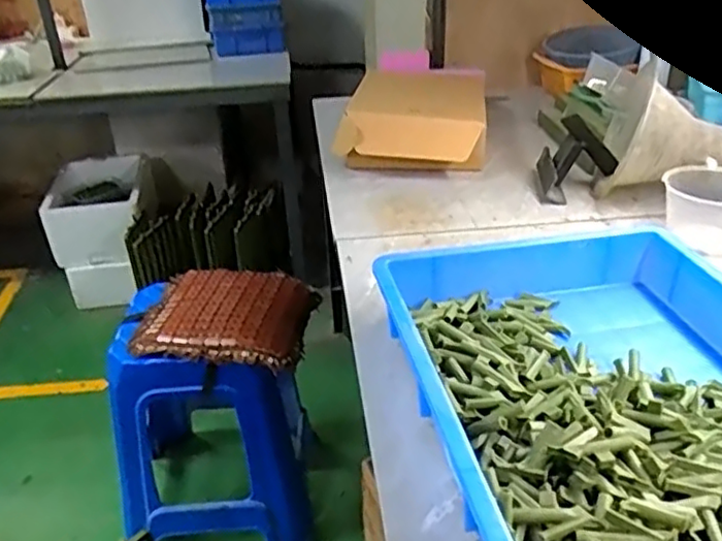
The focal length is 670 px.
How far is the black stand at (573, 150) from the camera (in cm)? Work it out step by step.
Endpoints: (539, 198), (604, 144)
Physical span ≈ 13.9 cm
Span in the image = √((604 - 539)² + (198 - 144)²) = 85 px
Depth = focal length · physical span / span in the image = 670 · 13.9 / 85 = 109.6 cm
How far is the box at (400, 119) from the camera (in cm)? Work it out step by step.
Endpoints: (337, 127), (487, 127)
Physical span ≈ 29.9 cm
Span in the image = 487 - 337 = 150 px
Depth = focal length · physical span / span in the image = 670 · 29.9 / 150 = 133.6 cm
